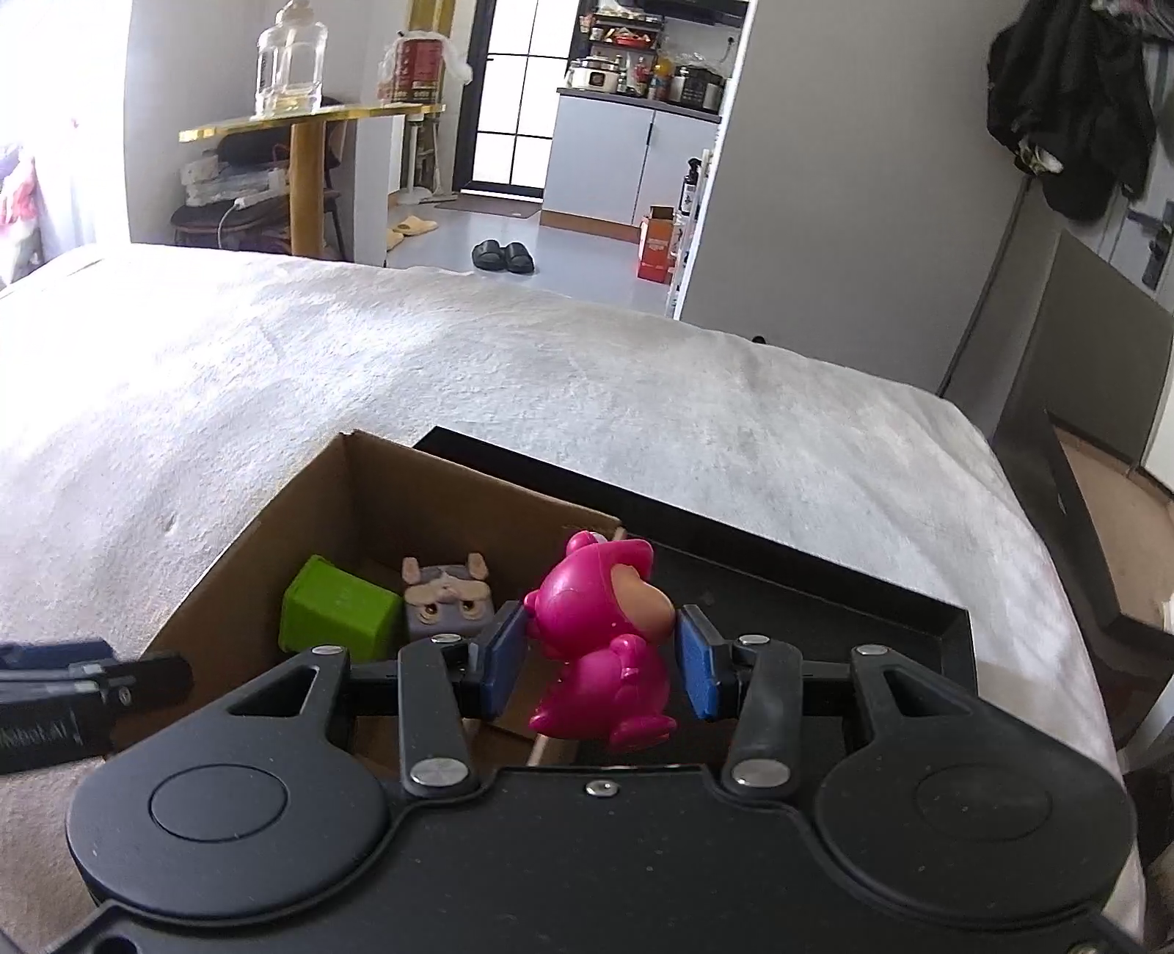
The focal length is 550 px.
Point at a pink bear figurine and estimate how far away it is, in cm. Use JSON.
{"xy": [596, 610], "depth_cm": 12.7}
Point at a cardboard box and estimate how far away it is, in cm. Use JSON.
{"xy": [373, 501], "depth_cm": 27.5}
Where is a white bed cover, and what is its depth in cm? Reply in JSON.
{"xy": [169, 385], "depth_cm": 43.0}
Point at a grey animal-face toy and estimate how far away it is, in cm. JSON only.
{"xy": [450, 597], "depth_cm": 25.2}
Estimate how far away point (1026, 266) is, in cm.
113.2
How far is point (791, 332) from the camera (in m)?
1.592
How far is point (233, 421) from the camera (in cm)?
40.2
